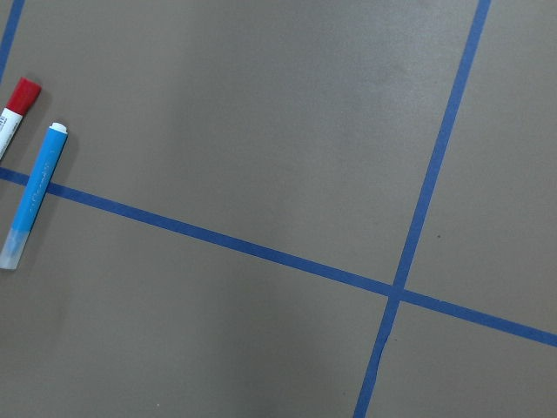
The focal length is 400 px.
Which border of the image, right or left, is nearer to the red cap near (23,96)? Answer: left
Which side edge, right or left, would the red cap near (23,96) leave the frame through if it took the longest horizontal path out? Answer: right
